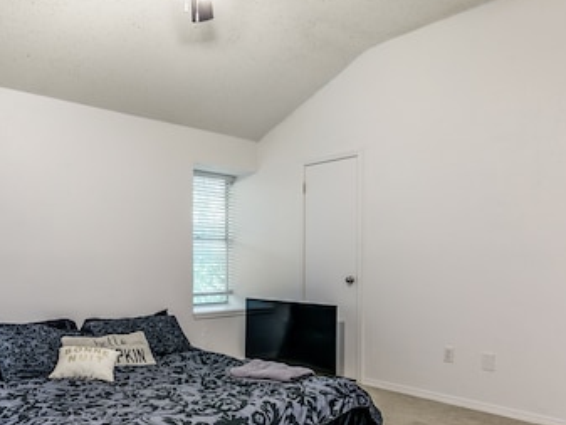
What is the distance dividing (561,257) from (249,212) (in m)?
2.95

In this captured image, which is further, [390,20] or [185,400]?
[390,20]

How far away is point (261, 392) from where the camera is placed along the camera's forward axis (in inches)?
112

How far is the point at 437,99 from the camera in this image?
4282 millimetres

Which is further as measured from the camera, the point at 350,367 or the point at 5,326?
the point at 350,367

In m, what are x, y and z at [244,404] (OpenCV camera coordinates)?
(-0.21, 0.99, 2.61)

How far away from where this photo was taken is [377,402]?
4014 mm

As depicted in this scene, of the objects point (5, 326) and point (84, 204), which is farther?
point (84, 204)

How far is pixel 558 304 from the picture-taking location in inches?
143

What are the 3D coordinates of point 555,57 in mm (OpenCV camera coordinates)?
(1764, -1007, 3734)

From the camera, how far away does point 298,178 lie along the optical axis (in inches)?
204

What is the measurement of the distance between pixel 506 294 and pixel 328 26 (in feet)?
7.81

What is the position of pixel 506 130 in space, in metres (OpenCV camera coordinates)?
(1.55, -0.57, 3.93)

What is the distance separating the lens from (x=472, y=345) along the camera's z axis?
399 cm

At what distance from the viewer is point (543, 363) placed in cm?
367

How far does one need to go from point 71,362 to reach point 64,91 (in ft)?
6.89

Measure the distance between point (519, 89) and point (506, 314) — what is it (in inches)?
62.1

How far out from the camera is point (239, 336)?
527cm

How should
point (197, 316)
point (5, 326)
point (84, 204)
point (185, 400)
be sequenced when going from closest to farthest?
point (185, 400) → point (5, 326) → point (84, 204) → point (197, 316)

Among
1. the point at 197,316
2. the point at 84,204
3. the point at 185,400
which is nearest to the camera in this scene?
the point at 185,400

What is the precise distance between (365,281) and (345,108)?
157 centimetres

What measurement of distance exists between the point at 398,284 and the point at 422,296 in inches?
8.6

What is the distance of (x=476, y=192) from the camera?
4.05m
